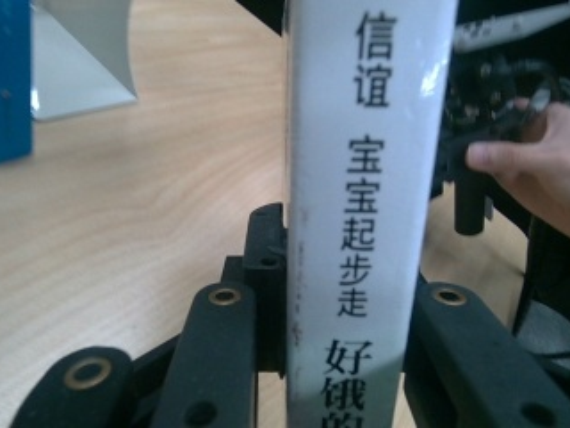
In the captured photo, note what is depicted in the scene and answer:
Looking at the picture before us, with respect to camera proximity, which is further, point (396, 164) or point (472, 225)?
point (472, 225)

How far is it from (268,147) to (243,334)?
11.67 inches

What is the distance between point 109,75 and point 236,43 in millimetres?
193

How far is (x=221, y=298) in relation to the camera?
7.3cm

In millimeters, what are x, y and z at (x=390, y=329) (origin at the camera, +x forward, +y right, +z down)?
(64, 17, 19)

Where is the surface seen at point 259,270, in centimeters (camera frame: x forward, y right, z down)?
(7.9, -0.5, 1.1)

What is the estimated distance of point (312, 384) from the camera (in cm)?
6.8

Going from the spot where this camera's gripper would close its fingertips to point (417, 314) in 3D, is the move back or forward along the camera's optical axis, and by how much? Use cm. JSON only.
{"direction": "back", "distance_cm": 4.1}

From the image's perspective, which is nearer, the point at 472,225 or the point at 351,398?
the point at 351,398

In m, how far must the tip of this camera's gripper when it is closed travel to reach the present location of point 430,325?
0.052

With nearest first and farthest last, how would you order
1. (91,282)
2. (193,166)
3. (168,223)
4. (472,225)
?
1. (91,282)
2. (168,223)
3. (193,166)
4. (472,225)

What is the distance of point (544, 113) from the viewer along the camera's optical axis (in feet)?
0.856

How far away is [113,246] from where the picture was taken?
0.218 meters

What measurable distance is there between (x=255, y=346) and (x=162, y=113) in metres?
0.288

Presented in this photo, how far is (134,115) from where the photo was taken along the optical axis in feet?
0.978

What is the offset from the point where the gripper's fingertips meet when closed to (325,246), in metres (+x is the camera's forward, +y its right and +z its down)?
(-0.055, 0.000, -0.002)

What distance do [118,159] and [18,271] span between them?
4.00 inches

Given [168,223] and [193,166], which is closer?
[168,223]

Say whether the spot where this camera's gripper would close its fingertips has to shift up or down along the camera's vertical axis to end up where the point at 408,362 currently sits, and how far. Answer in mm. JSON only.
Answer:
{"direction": "down", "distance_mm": 21}

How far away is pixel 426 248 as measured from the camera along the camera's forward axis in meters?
0.349

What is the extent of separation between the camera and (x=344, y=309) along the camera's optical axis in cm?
6.3

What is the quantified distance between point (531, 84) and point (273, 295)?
0.265m

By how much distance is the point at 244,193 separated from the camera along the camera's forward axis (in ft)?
0.972

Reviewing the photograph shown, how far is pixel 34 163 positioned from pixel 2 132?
0.089 ft

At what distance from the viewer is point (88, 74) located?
0.987 ft

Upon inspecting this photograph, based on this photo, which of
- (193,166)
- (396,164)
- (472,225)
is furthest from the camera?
(472,225)

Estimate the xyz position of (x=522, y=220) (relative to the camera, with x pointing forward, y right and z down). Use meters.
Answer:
(0.466, 0.283, 0.007)
